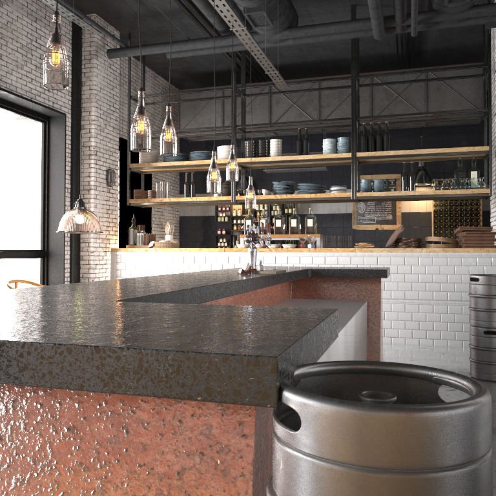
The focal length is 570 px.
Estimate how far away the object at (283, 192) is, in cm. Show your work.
Endpoints: (273, 191), (294, 191)
Physical size ≈ 34.2 cm
Size in pixels = 294 - 273 = 21 px
Depth = focal length × physical size / size in pixels = 570 × 34.2 / 21 = 928.3 cm
